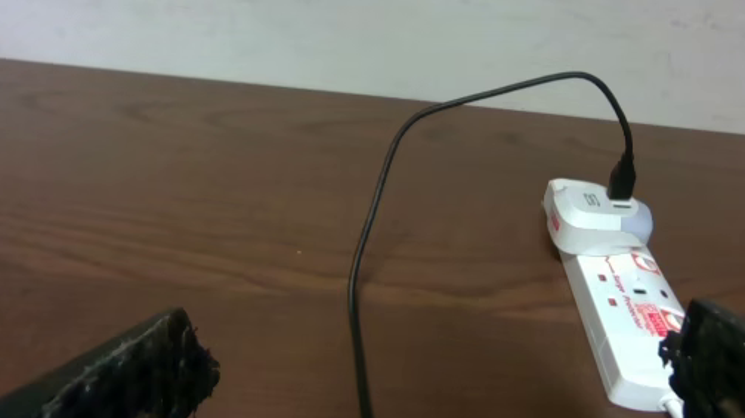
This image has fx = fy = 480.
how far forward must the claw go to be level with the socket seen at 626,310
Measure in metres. Around 0.166 m forward.
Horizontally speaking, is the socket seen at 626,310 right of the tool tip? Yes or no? Yes.
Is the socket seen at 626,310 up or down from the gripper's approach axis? You'd move down.
